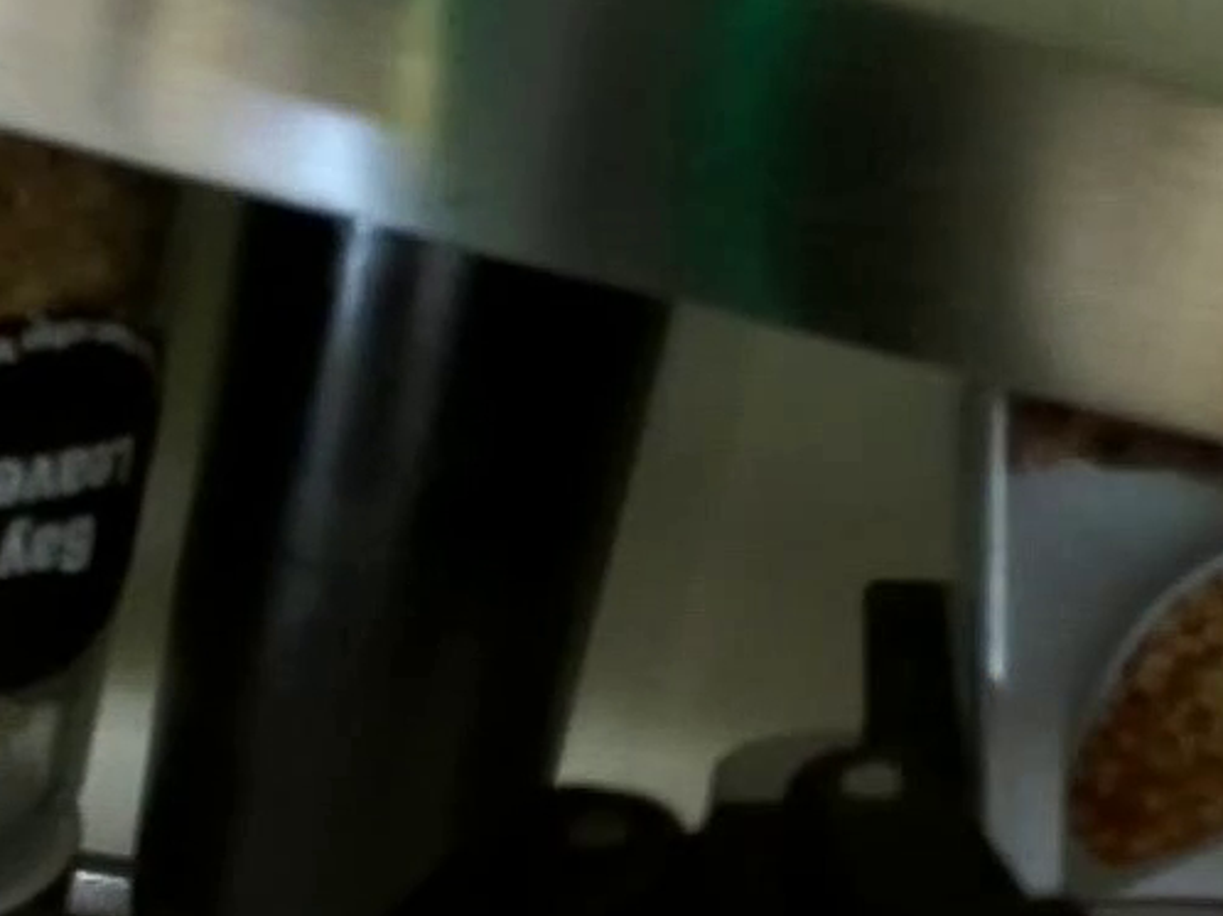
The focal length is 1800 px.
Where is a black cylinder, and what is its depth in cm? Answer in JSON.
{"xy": [435, 374], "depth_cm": 14.9}
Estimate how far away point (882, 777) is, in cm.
12.5
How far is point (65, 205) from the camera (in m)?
0.130
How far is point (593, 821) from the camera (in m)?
0.117
